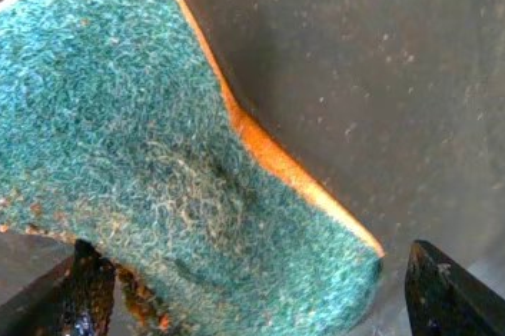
Input: lateral/vertical alignment correction for the green sponge
(A) right by 3.5 cm and down by 3.1 cm (B) left by 3.5 cm and down by 3.1 cm (C) right by 3.5 cm and up by 3.1 cm (D) left by 3.5 cm and up by 3.1 cm
Output: (D)
